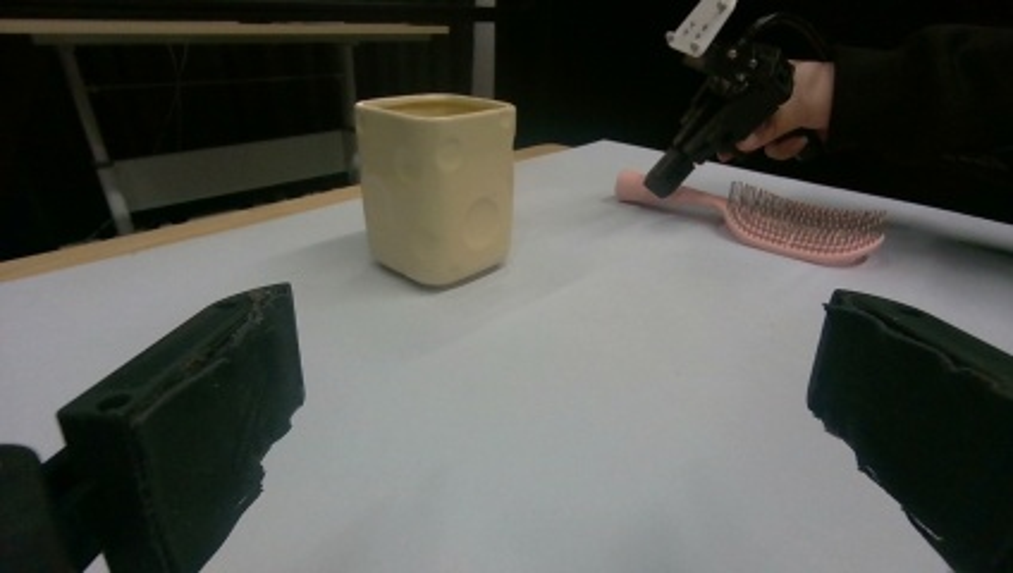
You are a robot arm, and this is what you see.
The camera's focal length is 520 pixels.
Which of the pink hairbrush and the cup is at the front, depth-wise? Answer in a sentence. -> Pretty sure it's the cup.
In this image, is the cup narrower than 170 millimeters? Answer yes or no. -> yes
Next, the distance between the pink hairbrush near (x=825, y=235) and the cup near (x=433, y=137). Tell me briefly. -> ~331 millimeters
